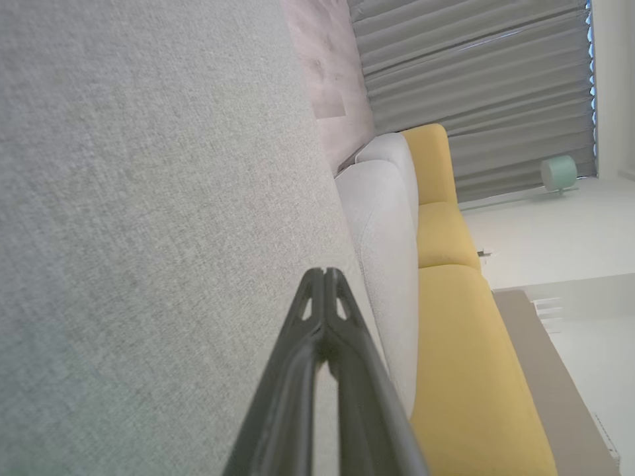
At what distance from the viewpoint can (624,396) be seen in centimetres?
128.9

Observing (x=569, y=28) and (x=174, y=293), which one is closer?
(x=174, y=293)

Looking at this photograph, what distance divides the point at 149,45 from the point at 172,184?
0.221ft

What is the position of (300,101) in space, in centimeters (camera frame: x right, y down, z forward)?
(-1.7, -13.9, 33.4)

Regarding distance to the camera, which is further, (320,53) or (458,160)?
(458,160)

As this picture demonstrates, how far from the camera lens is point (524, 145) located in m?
3.173

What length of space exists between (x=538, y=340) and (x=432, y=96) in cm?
260.6

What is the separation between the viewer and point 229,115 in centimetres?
20.1

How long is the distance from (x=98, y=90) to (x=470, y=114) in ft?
11.978

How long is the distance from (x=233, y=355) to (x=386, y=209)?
831 millimetres

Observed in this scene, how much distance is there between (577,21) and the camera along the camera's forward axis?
2.715 metres

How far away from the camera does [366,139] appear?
9.192 ft

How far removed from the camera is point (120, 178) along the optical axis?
0.415 ft

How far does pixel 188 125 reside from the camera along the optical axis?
0.165m

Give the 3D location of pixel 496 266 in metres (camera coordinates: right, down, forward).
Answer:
(1.176, 0.185, 2.096)

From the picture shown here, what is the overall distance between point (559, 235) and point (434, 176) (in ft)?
3.284

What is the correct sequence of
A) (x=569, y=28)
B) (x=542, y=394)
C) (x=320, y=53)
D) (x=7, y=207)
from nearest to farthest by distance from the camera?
(x=7, y=207)
(x=542, y=394)
(x=320, y=53)
(x=569, y=28)

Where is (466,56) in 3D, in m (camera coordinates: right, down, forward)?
(1.392, -1.697, 3.031)

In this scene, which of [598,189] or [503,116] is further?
[503,116]

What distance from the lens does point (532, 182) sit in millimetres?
3272

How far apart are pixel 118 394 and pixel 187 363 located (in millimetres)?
31

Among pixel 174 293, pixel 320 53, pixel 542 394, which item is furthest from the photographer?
pixel 320 53

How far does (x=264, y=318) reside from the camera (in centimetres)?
19.2
